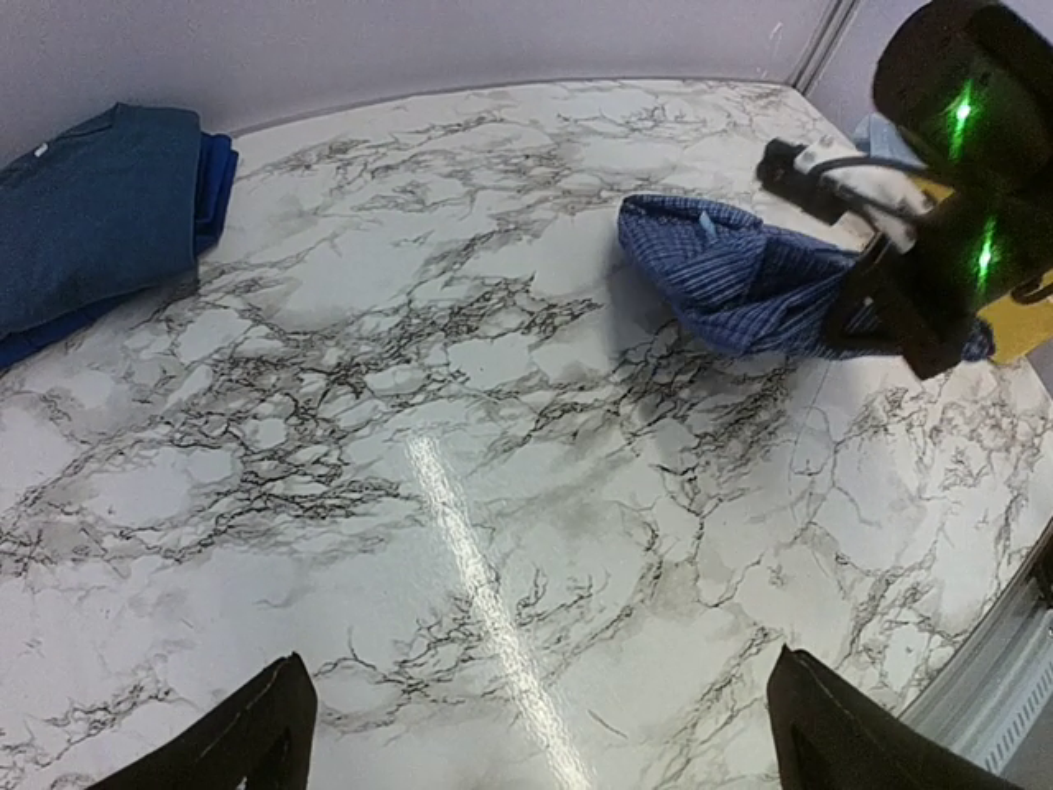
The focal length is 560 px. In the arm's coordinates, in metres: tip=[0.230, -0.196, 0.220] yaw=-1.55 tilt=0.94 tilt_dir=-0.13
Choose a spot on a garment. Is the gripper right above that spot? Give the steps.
Garment: pixel (747, 283)
Spot straight below the gripper: (469, 686)
Offset right in the picture ≈ 0.159 m
Offset up in the picture ≈ 0.225 m
Picture right, in the arm's axes = (cos(yaw), sin(yaw)) = (cos(-1.55), sin(-1.55)) = (0.021, -1.000)
Picture up, in the arm's axes = (-sin(yaw), cos(yaw)) = (1.000, 0.021)
Move = offset right * picture right + offset up * picture up = 0.159 * (0.021, -1.000) + 0.225 * (1.000, 0.021) = (0.228, -0.154) m
Target = tip + move = (0.230, -0.196) + (0.228, -0.154) = (0.458, -0.350) m
Distance to move = sqrt(0.228^2 + (-0.154)^2) = 0.275 m
Lined up (within 0.02 m)? 0.275 >= 0.02, so no
